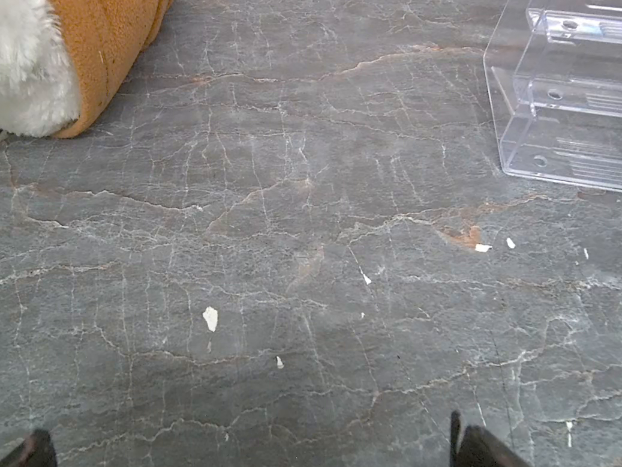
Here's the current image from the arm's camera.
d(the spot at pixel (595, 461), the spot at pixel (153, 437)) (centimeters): 15.7
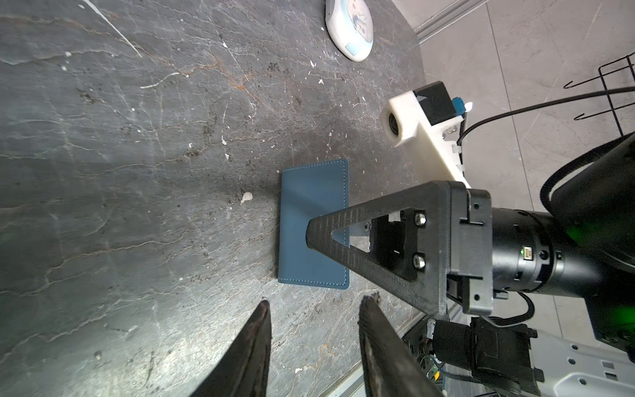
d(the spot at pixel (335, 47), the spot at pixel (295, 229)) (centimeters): 29.4
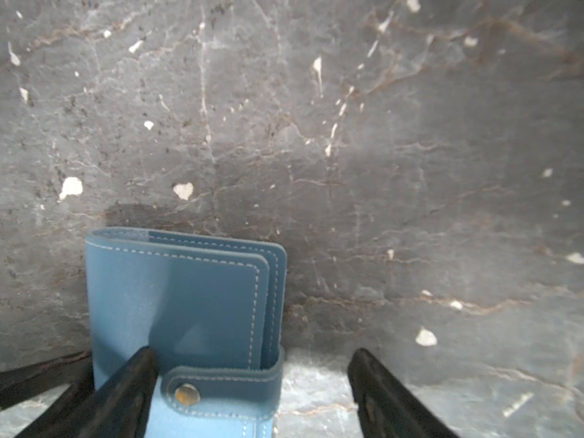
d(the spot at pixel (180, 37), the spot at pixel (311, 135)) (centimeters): 5.8
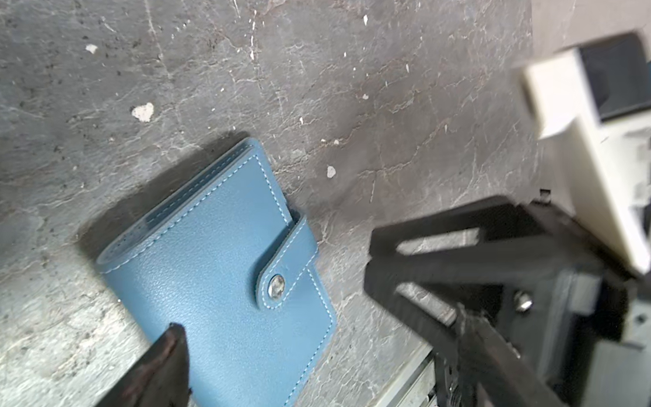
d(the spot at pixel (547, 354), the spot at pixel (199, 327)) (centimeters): 13.1
